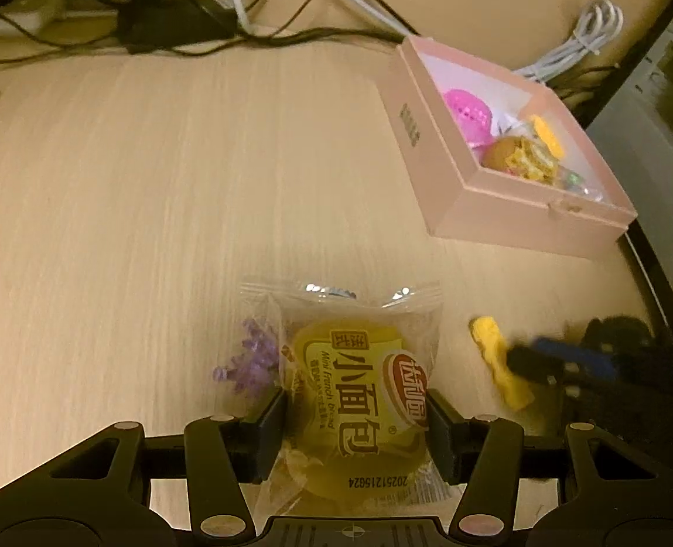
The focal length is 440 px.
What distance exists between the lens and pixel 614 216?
0.337m

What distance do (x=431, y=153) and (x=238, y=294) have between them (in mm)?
184

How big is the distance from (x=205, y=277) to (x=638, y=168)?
45.1 cm

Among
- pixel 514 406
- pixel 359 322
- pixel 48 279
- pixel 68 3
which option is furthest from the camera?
pixel 68 3

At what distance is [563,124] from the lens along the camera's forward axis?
0.431 m

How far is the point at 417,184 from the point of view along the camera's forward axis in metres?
0.343

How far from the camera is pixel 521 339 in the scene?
29.4 centimetres

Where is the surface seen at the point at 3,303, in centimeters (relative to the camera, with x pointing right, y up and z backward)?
(-18.1, -1.3, -19.1)

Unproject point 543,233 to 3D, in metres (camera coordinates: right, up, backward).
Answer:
(0.173, 0.035, -0.344)

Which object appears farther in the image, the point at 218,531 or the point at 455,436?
the point at 455,436

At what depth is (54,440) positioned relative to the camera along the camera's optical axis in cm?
16.5

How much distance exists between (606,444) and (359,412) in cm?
8.2

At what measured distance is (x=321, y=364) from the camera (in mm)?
152

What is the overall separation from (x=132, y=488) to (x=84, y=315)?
6.56 inches

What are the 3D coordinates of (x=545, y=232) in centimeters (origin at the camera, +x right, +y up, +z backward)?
(17.4, 3.6, -34.3)

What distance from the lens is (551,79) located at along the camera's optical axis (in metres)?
0.489

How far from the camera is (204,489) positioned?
7.1cm

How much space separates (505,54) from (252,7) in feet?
1.028

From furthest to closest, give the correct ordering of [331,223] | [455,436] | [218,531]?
1. [331,223]
2. [455,436]
3. [218,531]

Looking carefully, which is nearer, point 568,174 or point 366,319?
point 366,319

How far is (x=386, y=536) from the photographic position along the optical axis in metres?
0.058

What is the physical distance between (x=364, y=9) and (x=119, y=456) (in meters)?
0.479
